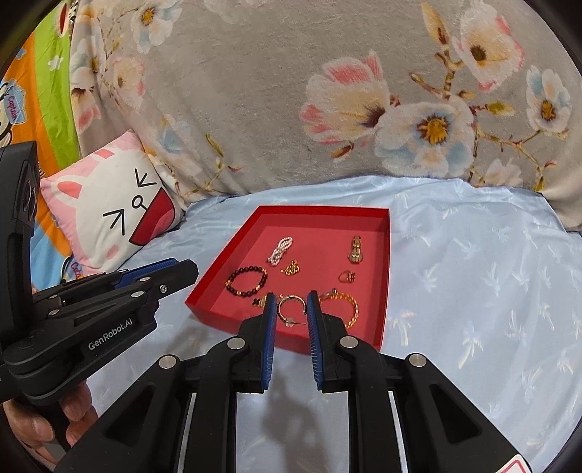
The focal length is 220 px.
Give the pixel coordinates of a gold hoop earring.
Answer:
(291, 307)

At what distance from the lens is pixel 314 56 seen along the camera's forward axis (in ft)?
0.942

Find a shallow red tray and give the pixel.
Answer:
(384, 262)

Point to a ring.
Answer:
[346, 277]

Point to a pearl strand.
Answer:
[281,249]

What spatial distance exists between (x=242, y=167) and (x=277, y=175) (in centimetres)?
8.8

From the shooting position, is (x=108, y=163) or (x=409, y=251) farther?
(x=108, y=163)

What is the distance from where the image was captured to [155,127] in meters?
0.459

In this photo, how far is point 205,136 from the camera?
46.1 cm

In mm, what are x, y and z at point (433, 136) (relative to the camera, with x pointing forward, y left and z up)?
(340, -276, 212)

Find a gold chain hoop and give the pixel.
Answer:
(344, 307)

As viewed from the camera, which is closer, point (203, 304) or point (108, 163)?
point (203, 304)

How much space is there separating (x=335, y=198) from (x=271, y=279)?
0.708ft

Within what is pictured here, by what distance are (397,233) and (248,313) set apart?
0.270 meters

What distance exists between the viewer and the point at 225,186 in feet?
1.874

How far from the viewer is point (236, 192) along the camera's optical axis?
0.574m

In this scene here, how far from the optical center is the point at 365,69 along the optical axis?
284mm

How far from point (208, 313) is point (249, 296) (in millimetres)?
78

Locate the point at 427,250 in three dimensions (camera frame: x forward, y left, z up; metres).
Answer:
(0.310, -0.213, -0.009)

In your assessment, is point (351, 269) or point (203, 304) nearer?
point (203, 304)

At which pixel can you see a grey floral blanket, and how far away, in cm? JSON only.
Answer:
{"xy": [309, 91], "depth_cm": 34.4}

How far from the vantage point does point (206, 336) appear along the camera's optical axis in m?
0.277

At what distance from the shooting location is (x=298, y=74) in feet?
1.058
